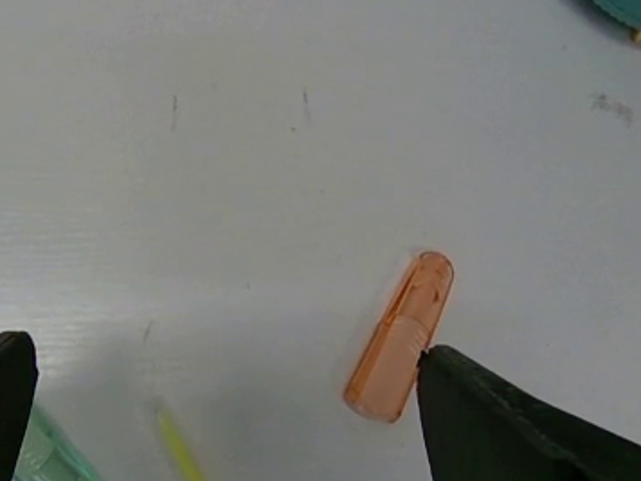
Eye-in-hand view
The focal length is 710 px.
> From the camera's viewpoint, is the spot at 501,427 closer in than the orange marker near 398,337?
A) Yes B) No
A)
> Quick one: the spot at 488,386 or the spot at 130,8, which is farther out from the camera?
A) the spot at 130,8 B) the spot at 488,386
A)
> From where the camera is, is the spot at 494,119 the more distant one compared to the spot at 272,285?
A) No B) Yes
B)
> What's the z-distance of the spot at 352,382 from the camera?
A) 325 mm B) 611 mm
A)
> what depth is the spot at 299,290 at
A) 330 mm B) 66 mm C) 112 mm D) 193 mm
A)
